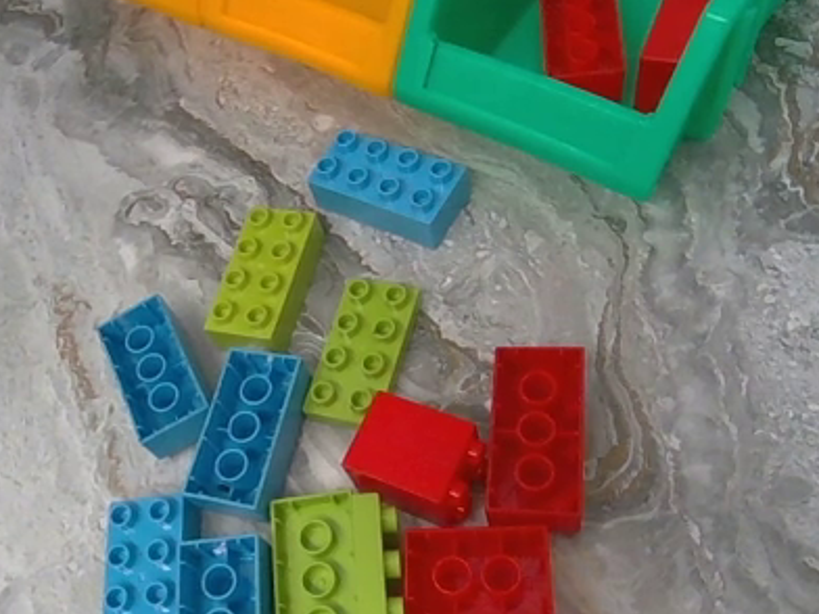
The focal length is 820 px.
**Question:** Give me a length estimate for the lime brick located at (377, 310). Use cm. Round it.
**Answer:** 6 centimeters

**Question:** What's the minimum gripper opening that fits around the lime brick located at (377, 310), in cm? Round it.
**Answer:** 3 centimeters

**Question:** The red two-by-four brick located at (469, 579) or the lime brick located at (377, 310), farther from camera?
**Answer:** the lime brick

